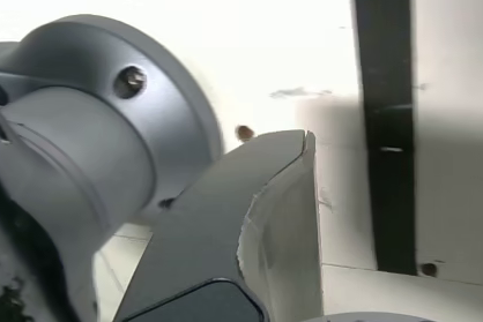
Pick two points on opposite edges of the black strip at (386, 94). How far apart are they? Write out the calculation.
Physical size ≈ 1.8 cm
Opposite edges: (362, 95), (411, 94)
Size in pixels = sqrt((411 - 362)^2 + (95 - 94)^2) = 49 px
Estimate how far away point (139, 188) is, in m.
0.184
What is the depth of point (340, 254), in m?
0.220
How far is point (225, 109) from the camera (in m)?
0.191
